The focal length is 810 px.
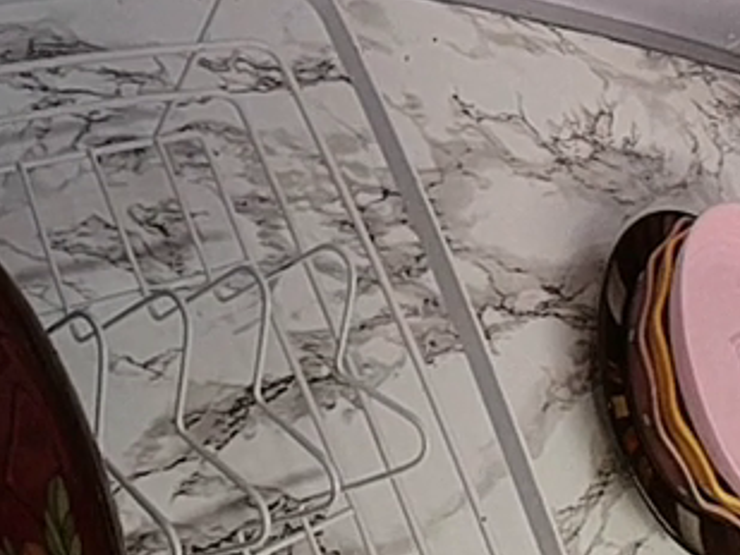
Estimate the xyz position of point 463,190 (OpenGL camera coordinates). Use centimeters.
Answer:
(5.1, 4.7, -43.9)

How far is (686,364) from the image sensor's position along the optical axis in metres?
0.39

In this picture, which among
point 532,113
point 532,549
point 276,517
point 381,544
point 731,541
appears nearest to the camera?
point 276,517

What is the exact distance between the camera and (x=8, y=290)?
16.5 centimetres

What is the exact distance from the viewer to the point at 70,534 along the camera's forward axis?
158 mm

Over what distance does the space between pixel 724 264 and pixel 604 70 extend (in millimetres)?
179

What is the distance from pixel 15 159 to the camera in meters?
0.31

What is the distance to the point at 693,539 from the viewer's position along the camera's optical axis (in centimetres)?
41.4

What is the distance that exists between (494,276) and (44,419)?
305mm

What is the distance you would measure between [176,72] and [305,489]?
0.20 m

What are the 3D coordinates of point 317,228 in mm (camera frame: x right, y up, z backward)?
(-25, 23, -379)

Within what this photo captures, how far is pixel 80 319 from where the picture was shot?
11.96 inches

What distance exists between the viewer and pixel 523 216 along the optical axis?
1.499ft

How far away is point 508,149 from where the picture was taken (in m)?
0.47

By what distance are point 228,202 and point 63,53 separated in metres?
0.10

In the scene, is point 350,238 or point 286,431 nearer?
point 286,431

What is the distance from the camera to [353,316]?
373 millimetres

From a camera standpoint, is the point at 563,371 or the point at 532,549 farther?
the point at 563,371

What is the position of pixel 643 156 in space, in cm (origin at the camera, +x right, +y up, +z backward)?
(19.4, 8.2, -54.7)

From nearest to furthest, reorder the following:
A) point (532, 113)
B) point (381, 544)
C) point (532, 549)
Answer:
point (381, 544), point (532, 549), point (532, 113)

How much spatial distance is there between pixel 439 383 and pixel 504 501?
0.07 metres

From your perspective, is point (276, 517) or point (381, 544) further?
point (381, 544)

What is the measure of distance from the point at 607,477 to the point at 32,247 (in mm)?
318
